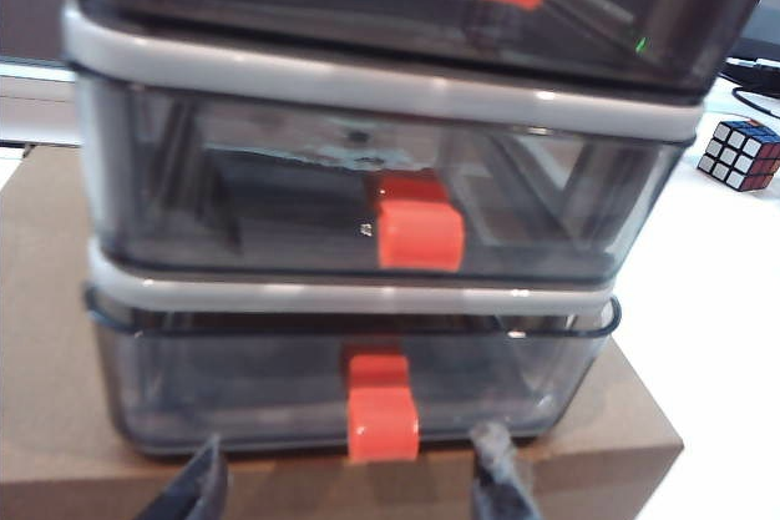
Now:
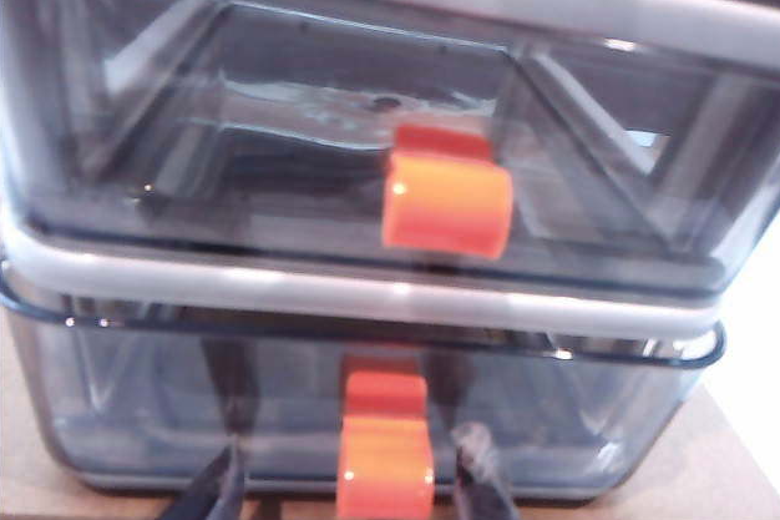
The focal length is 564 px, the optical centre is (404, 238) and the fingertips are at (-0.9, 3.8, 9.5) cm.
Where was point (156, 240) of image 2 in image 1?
[211, 267]
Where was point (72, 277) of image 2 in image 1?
[150, 298]
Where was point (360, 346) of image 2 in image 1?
[358, 336]
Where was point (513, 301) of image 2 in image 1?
[468, 294]
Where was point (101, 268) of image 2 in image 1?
[172, 289]
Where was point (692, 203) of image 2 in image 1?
[592, 217]
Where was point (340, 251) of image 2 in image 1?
[344, 267]
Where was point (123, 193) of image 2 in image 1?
[185, 236]
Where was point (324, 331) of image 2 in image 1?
[329, 328]
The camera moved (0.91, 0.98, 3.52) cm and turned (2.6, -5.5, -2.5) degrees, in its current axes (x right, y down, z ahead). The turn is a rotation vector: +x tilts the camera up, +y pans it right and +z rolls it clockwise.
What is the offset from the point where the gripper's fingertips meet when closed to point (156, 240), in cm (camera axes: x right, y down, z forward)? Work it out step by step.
In image 1: (211, 267)
Lens distortion: small
With the camera's turn undone = (211, 267) rotated by (-2.6, 5.5, 2.5) degrees = (268, 285)
Disparity in x = 268 - 156 = 112 px
Pixels from centre = 268 - 404 = -136 px
Depth = (focal length * move right - pixels from centre * move ahead) / disparity = (564 * 0.91 - (-136) * 3.52) / 112 = (513.24 - (-478.72)) / 112 = 991.96 / 112 = 8.9 cm
Right of the camera = (x - centre x) * depth / focal length = (156 - 404) * 8.9 / 564 = -3.9 cm
Down from the camera = (y - centre y) * depth / focal length = (240 - 238) * 8.9 / 564 = 0.0 cm
Offset = (right, down, depth) - fingertips = (-3.9, 0.0, 8.9) - (-0.9, 3.8, 9.5) = (-3.0, -3.8, -0.6) cm
Would the fingertips close on that exact spot? no
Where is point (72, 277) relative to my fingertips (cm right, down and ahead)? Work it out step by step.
In image 1: (150, 298)
Lens distortion: small
With the camera's turn undone = (150, 298) rotated by (-2.6, 5.5, 2.5) degrees = (209, 312)
Disparity in x = 209 - 72 = 137 px
Pixels from centre = 209 - 404 = -195 px
Depth = (focal length * move right - pixels from centre * move ahead) / disparity = (564 * 0.91 - (-195) * 3.52) / 137 = (513.24 - (-686.4)) / 137 = 1199.64 / 137 = 8.8 cm
Right of the camera = (x - centre x) * depth / focal length = (72 - 404) * 8.8 / 564 = -5.2 cm
Down from the camera = (y - centre y) * depth / focal length = (277 - 238) * 8.8 / 564 = 0.6 cm
Offset = (right, down, depth) - fingertips = (-5.2, 0.6, 8.8) - (-0.9, 3.8, 9.5) = (-4.3, -3.2, -0.7) cm
Would the fingertips close on that exact spot? no
